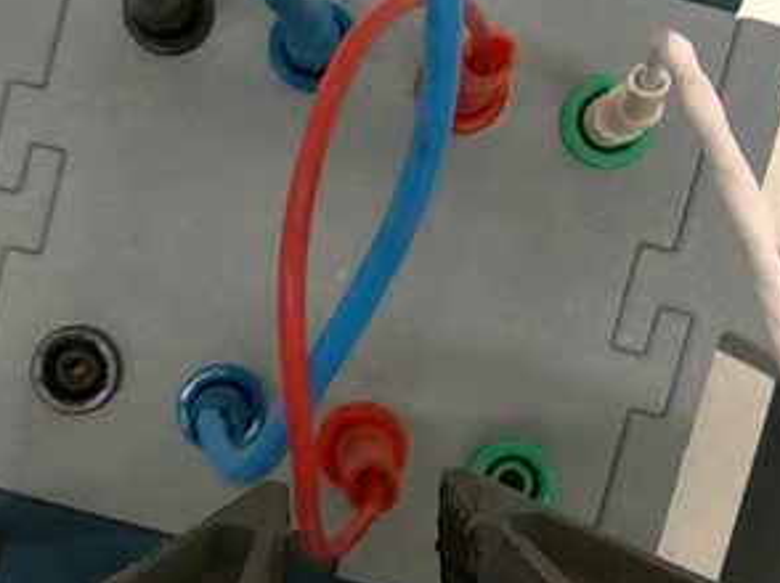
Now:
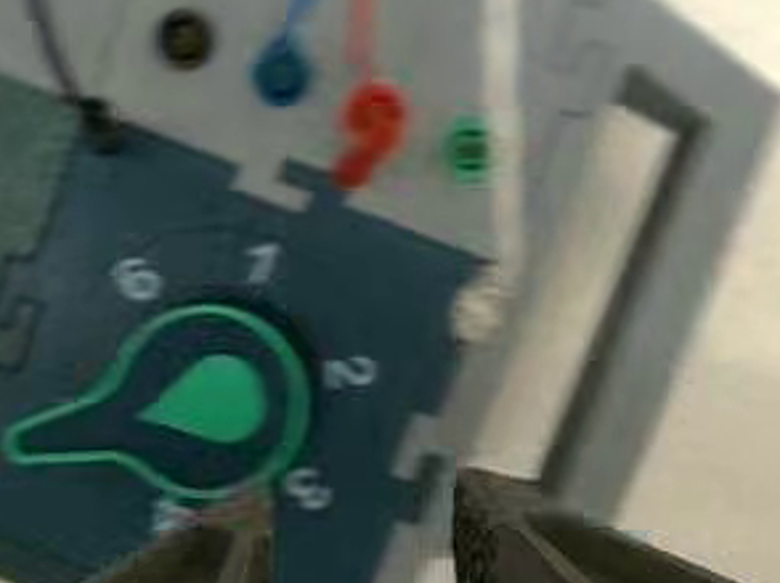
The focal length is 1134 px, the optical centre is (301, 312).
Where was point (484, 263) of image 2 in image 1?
out of view
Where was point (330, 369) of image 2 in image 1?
out of view
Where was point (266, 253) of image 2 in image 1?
out of view
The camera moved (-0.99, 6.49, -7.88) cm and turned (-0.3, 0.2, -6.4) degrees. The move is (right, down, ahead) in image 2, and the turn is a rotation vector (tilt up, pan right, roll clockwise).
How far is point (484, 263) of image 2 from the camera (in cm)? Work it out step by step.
Same point in image 1: out of view, so can't triangulate
Estimated depth ≈ 25.5 cm
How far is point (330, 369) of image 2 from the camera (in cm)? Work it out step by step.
Same point in image 1: out of view, so can't triangulate
Estimated depth ≈ 25.8 cm
